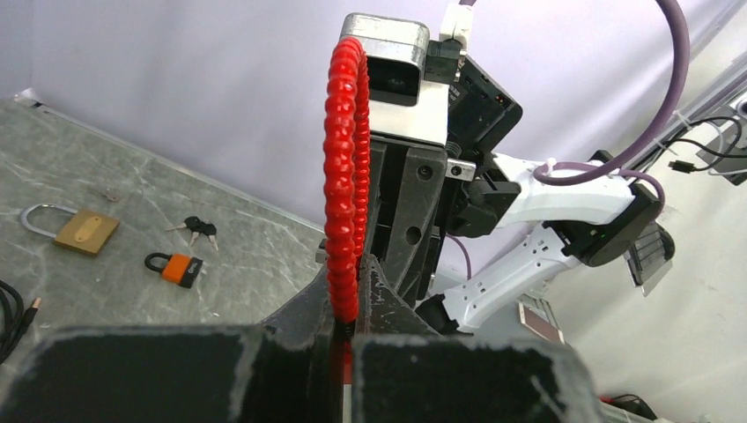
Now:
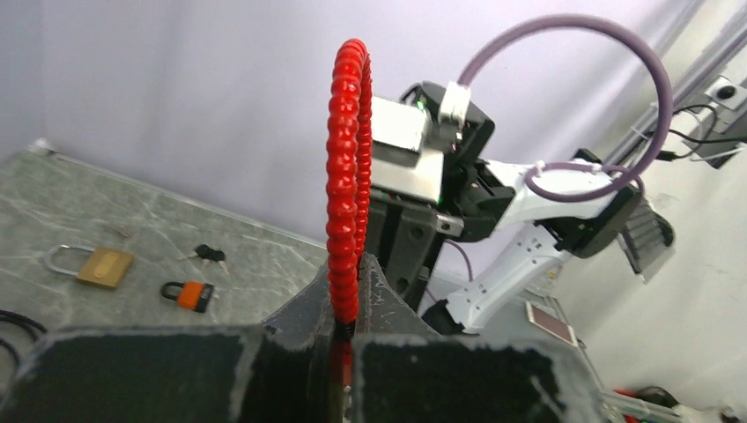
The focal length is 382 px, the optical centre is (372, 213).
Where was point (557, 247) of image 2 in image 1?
[564, 251]
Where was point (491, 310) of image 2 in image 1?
[489, 310]
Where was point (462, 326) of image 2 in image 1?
[456, 323]
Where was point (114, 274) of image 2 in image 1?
[96, 240]
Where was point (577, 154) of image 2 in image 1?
[594, 156]
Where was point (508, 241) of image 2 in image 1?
[508, 241]
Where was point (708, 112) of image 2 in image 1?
[730, 125]
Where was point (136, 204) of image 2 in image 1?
[126, 167]
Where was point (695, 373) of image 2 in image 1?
[672, 384]
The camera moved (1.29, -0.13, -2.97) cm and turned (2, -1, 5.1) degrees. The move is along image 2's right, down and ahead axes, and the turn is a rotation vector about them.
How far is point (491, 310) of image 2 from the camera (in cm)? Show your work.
Match in image 1: (489, 310)
Lens distortion: small
With the camera's turn undone = (489, 310) rotated by (-2, 1, -5.1) degrees = (506, 314)
Shift in x = 506 - 491 = 15 px
Pixels from centre = 506 - 372 = 134 px
Depth = (focal length * move right - pixels from centre * move ahead) / shift = (382 * 1.29 - 134 * (-2.97)) / 15 = (492.78 - (-397.98)) / 15 = 890.76 / 15 = 59.4 cm
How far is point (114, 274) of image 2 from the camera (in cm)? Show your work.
Match in image 1: (96, 240)
Lens distortion: small
With the camera's turn undone = (96, 240) rotated by (-2, 1, -5.1) degrees = (109, 277)
Shift in x = 109 - 114 = -5 px, too small to triangulate
Estimated depth: about 54.0 cm
